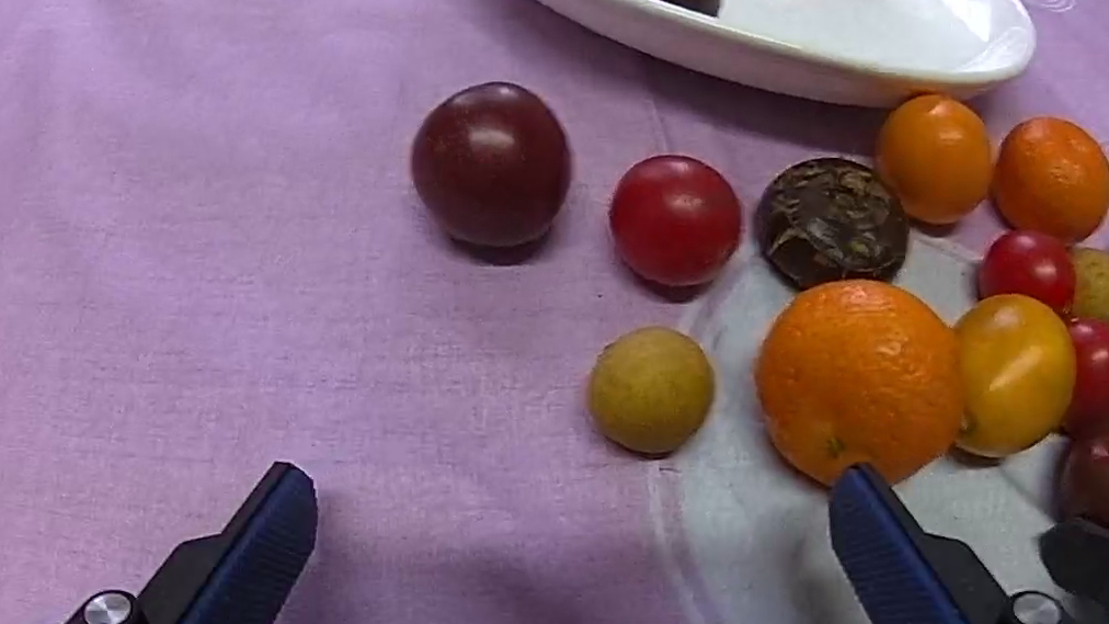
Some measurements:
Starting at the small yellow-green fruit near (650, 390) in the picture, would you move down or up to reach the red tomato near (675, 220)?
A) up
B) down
A
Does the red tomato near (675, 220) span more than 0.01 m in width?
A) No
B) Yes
B
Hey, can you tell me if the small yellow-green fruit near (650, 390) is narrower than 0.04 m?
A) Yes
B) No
A
